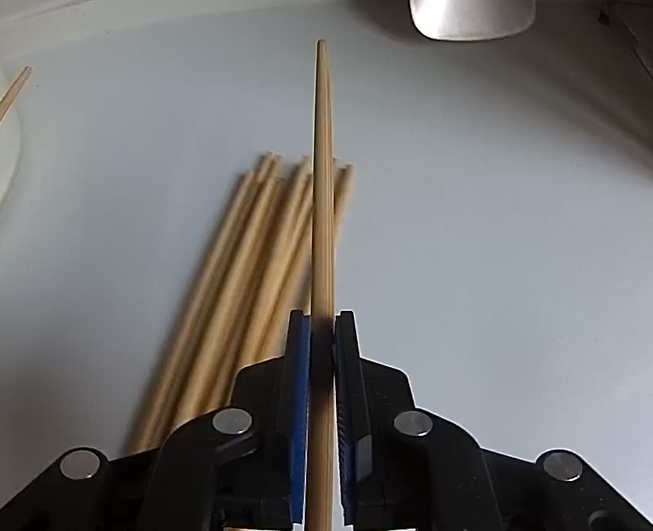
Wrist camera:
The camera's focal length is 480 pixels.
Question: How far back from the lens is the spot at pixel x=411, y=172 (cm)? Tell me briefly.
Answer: Around 26.6 centimetres.

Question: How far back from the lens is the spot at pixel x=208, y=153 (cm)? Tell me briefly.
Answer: Around 29.0 centimetres.

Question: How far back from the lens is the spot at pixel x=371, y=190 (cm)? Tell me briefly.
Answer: Around 26.2 centimetres.

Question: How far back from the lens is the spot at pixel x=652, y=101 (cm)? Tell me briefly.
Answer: Around 28.1 centimetres.

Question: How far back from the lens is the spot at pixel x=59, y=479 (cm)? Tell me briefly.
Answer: Around 6.3 centimetres.

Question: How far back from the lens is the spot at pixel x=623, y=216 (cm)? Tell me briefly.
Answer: Around 23.5 centimetres.

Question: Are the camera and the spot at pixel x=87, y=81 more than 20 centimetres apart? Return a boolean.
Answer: true

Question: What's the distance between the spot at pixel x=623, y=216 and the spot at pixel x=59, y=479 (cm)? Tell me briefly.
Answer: Roughly 27.9 centimetres in a straight line.

